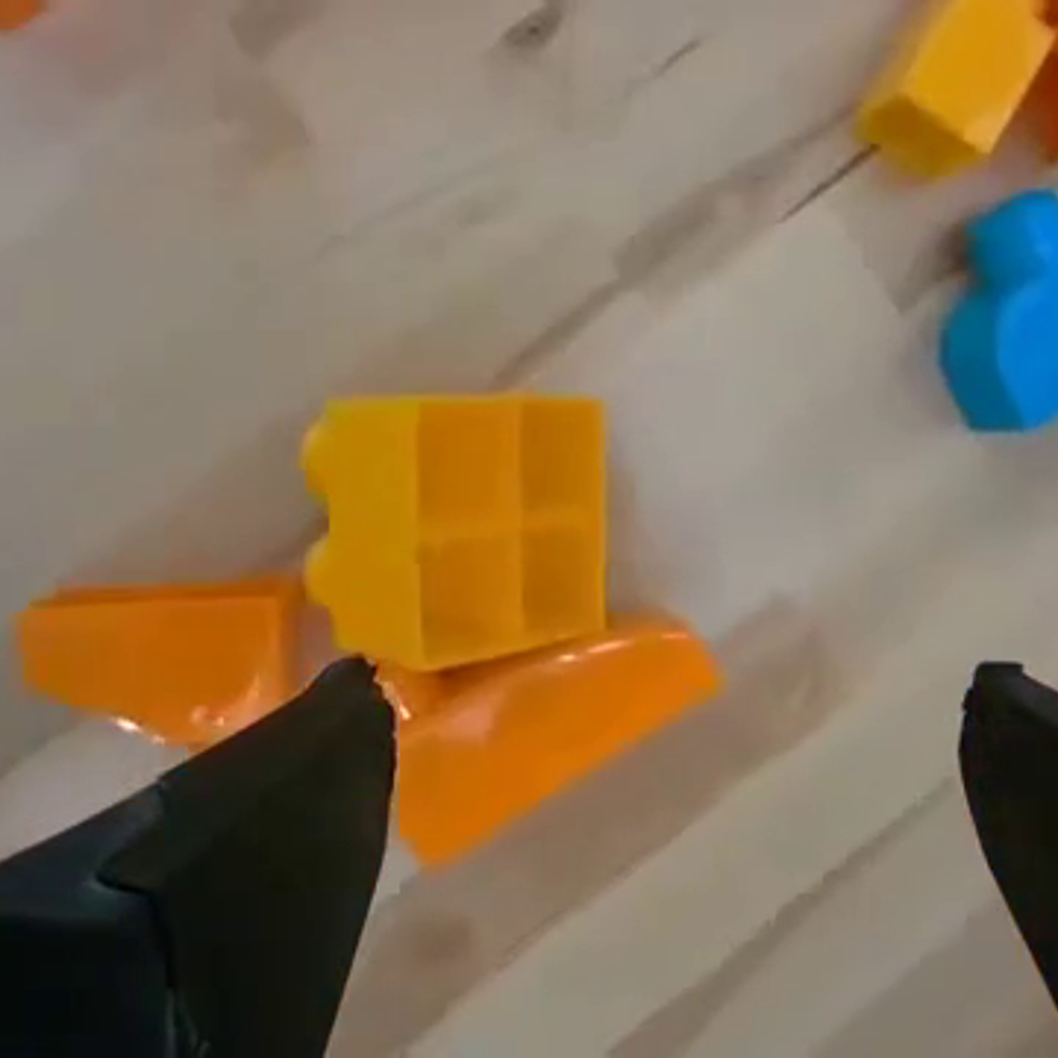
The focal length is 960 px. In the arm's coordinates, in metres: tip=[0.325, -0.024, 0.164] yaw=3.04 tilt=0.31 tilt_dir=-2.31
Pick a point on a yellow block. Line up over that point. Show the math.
Yellow block: pixel (465, 530)
Where the gripper would land: (537, 561)
Gap right in the image ≈ -0.019 m
Gap up in the image ≈ 0.010 m
Image right, in the arm's axes = (cos(yaw), sin(yaw)) = (cos(3.04), sin(3.04)) = (-0.995, 0.101)
Image up, in the arm's axes = (-sin(yaw), cos(yaw)) = (-0.101, -0.995)
Move = gap right × image right + gap up × image up = -0.019 × (-0.995, 0.101) + 0.010 × (-0.101, -0.995) = (0.018, -0.012) m
Target = tip + move = (0.325, -0.024) + (0.018, -0.012) = (0.343, -0.036) m
Distance to move = √(0.018² + (-0.012)²) = 0.022 m
Already lined up (within 0.02 m)? 0.022 ≥ 0.02, so no
